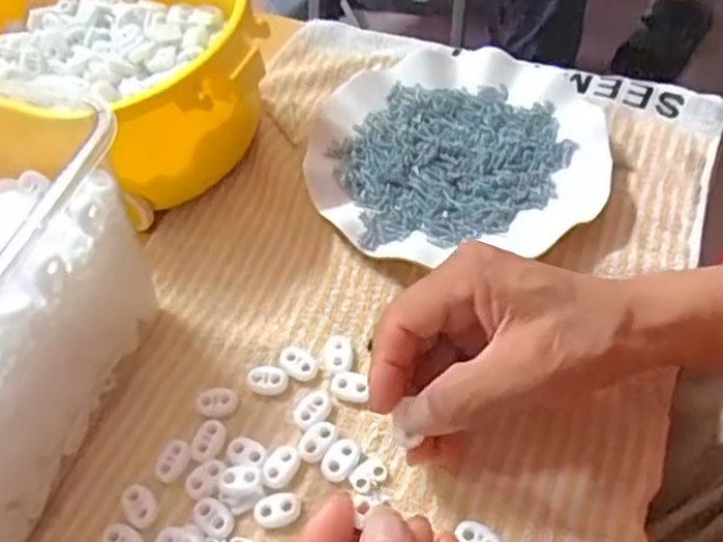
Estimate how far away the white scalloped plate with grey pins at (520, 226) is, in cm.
44.9
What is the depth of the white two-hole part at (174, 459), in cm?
35.9
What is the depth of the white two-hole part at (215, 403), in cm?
37.5
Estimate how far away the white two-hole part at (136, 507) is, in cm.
34.7
